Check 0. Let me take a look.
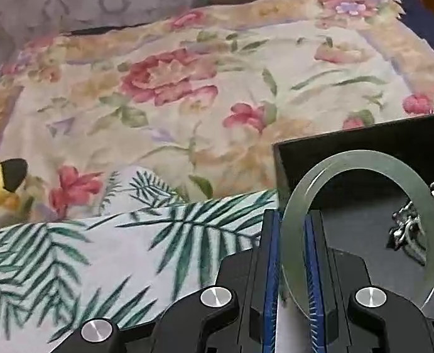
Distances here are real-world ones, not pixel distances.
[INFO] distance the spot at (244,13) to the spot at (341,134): 1087mm.
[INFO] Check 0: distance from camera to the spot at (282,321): 201mm.
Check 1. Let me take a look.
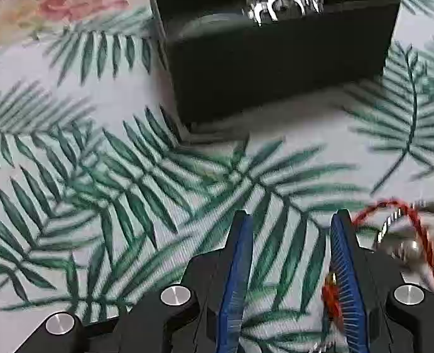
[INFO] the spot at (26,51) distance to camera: 268mm.
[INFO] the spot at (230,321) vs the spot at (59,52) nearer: The spot at (230,321).
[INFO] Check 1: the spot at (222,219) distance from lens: 174mm.
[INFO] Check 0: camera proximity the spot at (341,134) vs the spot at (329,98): The spot at (341,134).
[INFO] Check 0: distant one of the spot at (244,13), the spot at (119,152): The spot at (244,13).
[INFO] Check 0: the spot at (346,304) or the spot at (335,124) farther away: The spot at (335,124).
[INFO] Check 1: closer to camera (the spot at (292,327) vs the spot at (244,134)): The spot at (292,327).
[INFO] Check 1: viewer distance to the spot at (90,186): 192mm.
